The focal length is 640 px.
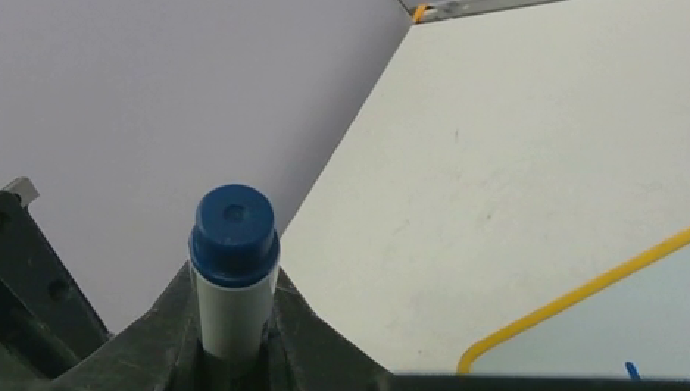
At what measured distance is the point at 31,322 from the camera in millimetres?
208

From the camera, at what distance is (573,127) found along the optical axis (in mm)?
642

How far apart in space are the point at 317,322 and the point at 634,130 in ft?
1.842

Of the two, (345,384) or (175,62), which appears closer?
(345,384)

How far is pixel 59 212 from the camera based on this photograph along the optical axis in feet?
2.296

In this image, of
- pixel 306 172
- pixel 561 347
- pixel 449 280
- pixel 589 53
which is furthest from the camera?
pixel 306 172

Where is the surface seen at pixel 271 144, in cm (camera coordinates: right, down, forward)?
(-10.3, -7.0, 87.4)

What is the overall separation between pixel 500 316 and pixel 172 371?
513mm

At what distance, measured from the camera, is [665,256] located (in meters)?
0.317

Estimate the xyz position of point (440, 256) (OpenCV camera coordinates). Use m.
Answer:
(0.090, 0.060, 0.646)

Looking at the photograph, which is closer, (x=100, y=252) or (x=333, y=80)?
(x=100, y=252)

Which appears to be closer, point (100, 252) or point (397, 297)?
point (397, 297)

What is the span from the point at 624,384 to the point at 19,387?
0.032 m

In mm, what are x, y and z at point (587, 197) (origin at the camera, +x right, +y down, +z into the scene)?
(204, 2, 584)

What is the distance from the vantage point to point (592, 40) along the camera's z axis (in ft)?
2.303

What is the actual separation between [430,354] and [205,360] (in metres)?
0.500

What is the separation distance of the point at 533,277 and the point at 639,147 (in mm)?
143

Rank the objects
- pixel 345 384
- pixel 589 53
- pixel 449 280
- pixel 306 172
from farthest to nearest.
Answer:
1. pixel 306 172
2. pixel 589 53
3. pixel 449 280
4. pixel 345 384

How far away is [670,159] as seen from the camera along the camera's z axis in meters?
0.558

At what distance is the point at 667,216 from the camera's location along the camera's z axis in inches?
20.77

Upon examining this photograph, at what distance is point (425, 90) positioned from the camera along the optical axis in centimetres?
83.4

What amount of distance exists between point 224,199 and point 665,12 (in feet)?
2.219

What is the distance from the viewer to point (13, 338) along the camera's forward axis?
20.6 centimetres
